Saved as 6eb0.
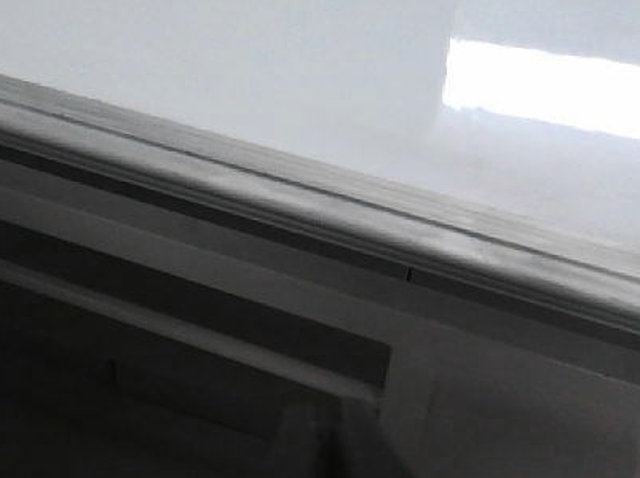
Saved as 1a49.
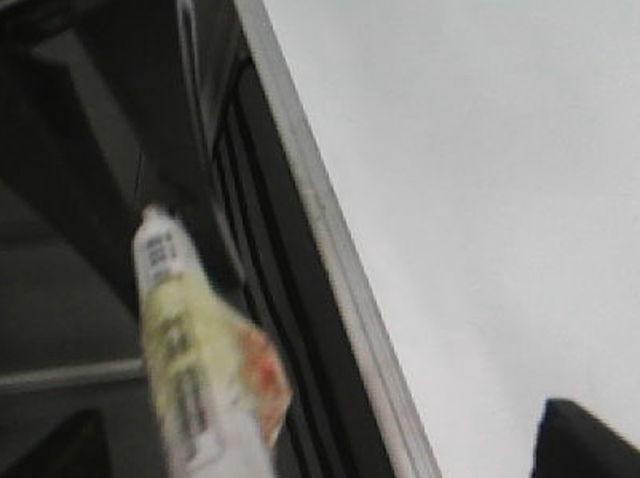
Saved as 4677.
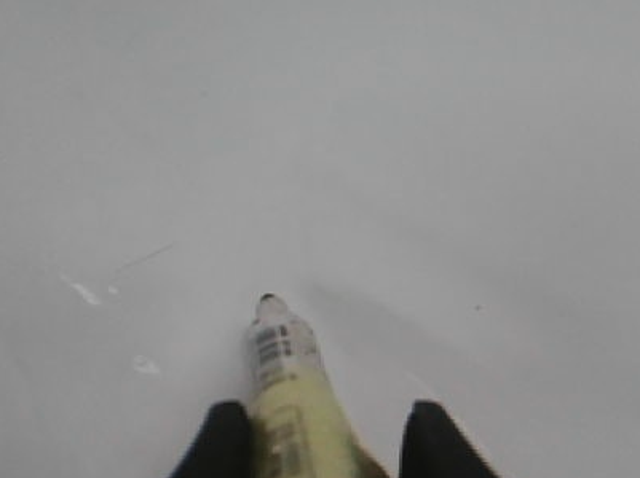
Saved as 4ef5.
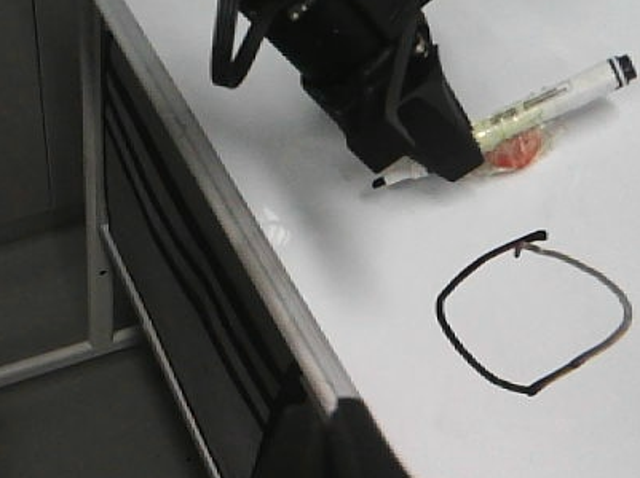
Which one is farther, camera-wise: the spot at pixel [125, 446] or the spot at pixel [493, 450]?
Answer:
the spot at pixel [125, 446]
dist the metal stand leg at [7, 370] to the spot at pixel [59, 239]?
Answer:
23.4 centimeters
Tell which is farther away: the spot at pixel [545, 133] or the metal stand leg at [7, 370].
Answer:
the metal stand leg at [7, 370]
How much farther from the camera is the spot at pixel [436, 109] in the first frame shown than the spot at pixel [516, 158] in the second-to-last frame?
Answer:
4.1 centimeters
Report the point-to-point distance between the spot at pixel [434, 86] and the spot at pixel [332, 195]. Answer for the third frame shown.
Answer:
4.0 centimeters
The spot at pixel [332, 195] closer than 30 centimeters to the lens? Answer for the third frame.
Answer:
yep
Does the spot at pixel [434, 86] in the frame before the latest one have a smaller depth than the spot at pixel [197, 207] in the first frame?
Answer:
yep
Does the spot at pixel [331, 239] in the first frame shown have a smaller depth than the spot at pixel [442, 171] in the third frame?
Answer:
nope
